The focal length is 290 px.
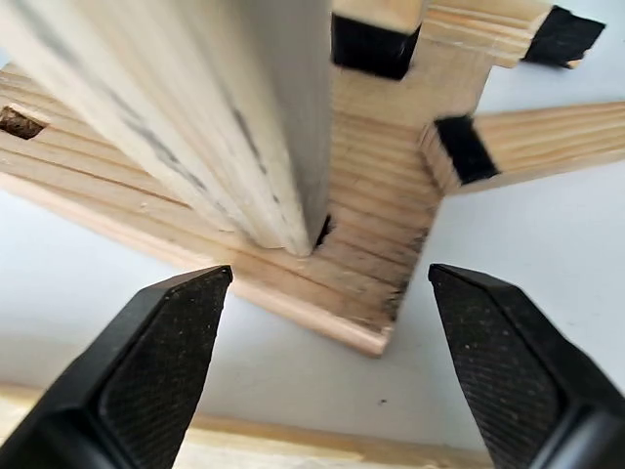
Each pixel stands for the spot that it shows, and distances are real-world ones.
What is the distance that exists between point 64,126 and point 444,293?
0.181 metres

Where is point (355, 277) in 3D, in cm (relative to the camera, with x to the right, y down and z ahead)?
(1.2, 0.8, 10.6)

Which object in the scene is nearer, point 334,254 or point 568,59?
point 334,254

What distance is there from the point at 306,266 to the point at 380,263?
27mm

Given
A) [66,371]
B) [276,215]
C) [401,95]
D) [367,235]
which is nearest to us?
[66,371]

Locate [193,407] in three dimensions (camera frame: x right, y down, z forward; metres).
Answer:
(-0.032, 0.038, 0.074)

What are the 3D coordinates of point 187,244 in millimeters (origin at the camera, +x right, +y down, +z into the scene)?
(-51, -3, 113)

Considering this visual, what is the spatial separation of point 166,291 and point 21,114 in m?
0.149

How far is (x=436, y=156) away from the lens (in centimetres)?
12.8

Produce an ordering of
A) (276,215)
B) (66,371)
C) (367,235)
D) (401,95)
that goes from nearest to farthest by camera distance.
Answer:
(66,371) < (276,215) < (367,235) < (401,95)

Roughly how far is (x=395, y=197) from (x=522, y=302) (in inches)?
2.73

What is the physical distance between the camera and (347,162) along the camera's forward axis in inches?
5.23

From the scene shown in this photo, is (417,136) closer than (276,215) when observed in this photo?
No

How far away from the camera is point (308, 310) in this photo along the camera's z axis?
0.102 m

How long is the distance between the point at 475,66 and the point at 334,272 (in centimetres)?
15.9

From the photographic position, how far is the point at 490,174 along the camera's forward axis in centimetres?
12.2

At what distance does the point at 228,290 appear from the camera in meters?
0.117

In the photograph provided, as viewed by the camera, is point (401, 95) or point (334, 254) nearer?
point (334, 254)

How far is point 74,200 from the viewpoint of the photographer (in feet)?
0.393

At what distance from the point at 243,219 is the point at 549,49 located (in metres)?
0.211

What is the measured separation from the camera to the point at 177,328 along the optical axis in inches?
2.67

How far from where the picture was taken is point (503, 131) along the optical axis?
13.3 centimetres

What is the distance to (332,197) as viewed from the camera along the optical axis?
0.123m
